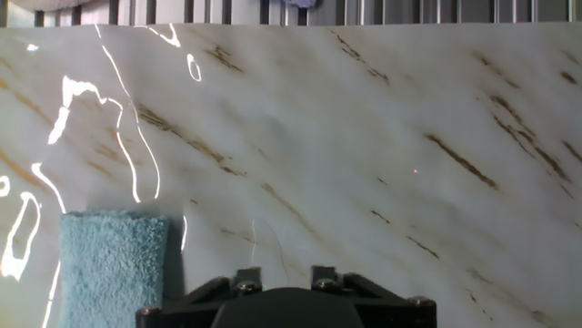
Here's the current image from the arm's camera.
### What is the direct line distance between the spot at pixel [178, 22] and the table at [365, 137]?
About 8.9 in.

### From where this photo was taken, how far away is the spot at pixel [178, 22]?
About 16.9 in.

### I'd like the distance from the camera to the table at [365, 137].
About 16.5 in.

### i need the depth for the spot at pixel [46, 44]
About 16.8 in.

